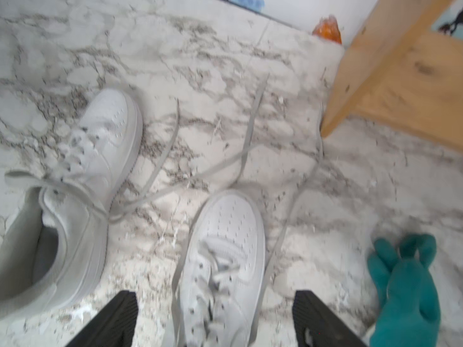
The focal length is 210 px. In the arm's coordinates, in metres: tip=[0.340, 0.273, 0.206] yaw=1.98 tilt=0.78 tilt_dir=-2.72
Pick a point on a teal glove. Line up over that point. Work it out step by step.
Teal glove: at (403, 340)
Going straight down, the gripper lands at: (210, 278)
Error right in the picture ≈ 0.212 m
Error up in the picture ≈ -0.059 m
Picture right, in the arm's axes = (cos(yaw), sin(yaw)) = (cos(1.98), sin(1.98)) = (-0.398, 0.917)
Picture up, in the arm's axes = (-sin(yaw), cos(yaw)) = (-0.917, -0.398)
Move = error right × picture right + error up × picture up = 0.212 × (-0.398, 0.917) + (-0.059) × (-0.917, -0.398) = (-0.030, 0.218) m
Target = tip + move = (0.340, 0.273) + (-0.030, 0.218) = (0.310, 0.491) m
Distance to move = √((-0.030)² + 0.218²) = 0.220 m
Lined up before the move (within 0.02 m)? 0.220 ≥ 0.02, so no
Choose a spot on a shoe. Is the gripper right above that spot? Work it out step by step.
Shoe: at (47, 268)
Going straight down, the gripper lands at: (210, 278)
Error right in the picture ≈ -0.169 m
Error up in the picture ≈ 0.008 m
Picture right, in the arm's axes = (cos(yaw), sin(yaw)) = (cos(1.98), sin(1.98)) = (-0.398, 0.917)
Picture up, in the arm's axes = (-sin(yaw), cos(yaw)) = (-0.917, -0.398)
Move = error right × picture right + error up × picture up = -0.169 × (-0.398, 0.917) + 0.008 × (-0.917, -0.398) = (0.060, -0.158) m
Target = tip + move = (0.340, 0.273) + (0.060, -0.158) = (0.400, 0.115) m
Distance to move = √(0.060² + (-0.158)²) = 0.169 m
Lined up (within 0.02 m)? 0.169 ≥ 0.02, so no
